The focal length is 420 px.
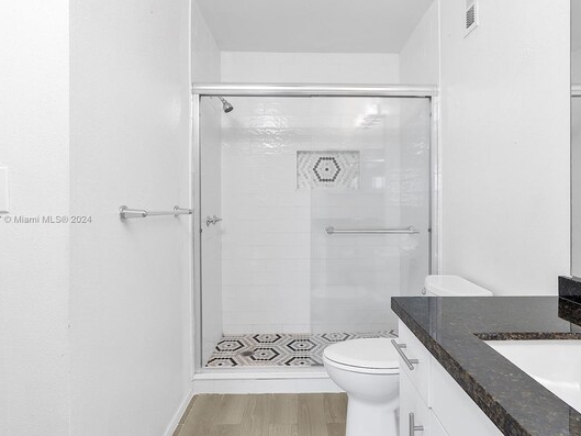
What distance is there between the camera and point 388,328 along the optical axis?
8.84 ft

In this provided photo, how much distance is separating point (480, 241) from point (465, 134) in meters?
0.55

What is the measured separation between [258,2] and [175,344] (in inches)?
80.0

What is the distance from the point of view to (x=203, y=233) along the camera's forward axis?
2635 millimetres

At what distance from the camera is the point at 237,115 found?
3.14 meters

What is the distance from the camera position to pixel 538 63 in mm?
1403

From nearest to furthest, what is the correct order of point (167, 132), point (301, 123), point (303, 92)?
point (167, 132)
point (303, 92)
point (301, 123)

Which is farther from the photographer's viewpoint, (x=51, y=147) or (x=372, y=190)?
(x=372, y=190)

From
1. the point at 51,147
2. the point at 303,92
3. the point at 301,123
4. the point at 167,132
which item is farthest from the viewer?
the point at 301,123

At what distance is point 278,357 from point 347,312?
0.54 meters

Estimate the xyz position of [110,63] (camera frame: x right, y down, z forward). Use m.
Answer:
(-0.58, -0.50, 1.35)

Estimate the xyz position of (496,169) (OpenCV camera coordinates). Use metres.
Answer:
(0.86, -0.20, 1.70)

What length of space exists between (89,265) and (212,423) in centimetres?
128

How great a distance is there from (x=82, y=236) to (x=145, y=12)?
3.30ft

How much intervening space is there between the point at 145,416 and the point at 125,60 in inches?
53.2

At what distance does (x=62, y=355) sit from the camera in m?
1.12

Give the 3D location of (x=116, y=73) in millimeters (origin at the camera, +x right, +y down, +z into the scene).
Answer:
(-575, -481, 1404)

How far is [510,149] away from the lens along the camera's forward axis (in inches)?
62.9

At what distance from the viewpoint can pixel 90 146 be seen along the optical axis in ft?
4.03

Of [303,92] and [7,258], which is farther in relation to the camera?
[303,92]

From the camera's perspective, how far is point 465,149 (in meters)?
2.05

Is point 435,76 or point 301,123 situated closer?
point 435,76

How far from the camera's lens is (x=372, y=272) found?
272cm
